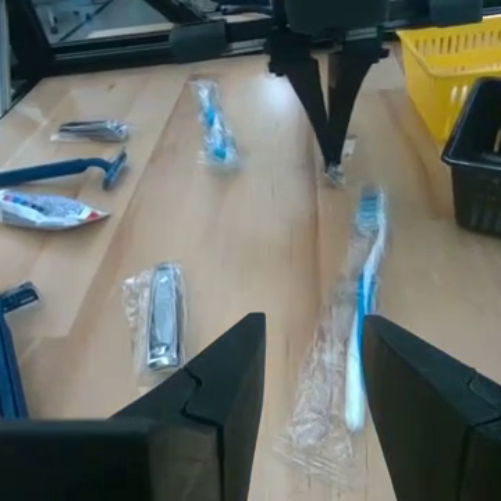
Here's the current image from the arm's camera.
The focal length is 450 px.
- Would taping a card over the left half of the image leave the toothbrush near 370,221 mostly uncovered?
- yes
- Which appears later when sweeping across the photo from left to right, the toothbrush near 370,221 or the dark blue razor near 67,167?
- the toothbrush
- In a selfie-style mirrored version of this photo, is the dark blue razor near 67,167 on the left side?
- no
